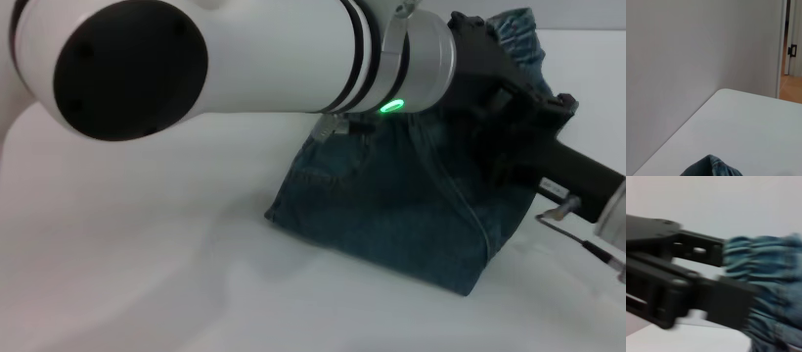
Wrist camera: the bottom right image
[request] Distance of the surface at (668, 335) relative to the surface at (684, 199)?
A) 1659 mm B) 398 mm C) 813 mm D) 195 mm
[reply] B
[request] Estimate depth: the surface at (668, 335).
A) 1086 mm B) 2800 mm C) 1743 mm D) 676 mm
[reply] D
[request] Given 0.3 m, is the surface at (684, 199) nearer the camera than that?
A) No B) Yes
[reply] A
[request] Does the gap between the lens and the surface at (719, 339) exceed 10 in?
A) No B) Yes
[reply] B
